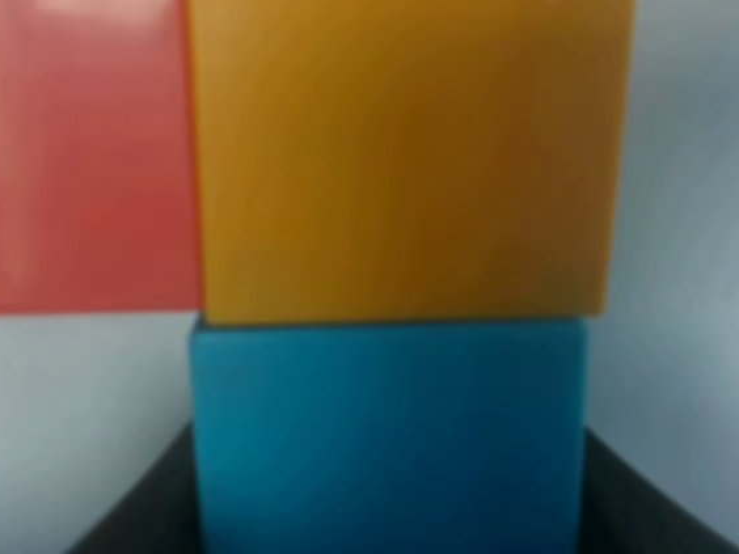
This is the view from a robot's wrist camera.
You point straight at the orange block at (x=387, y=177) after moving 0.00 m right and 0.05 m up.
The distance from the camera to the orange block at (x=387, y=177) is 0.09 m.
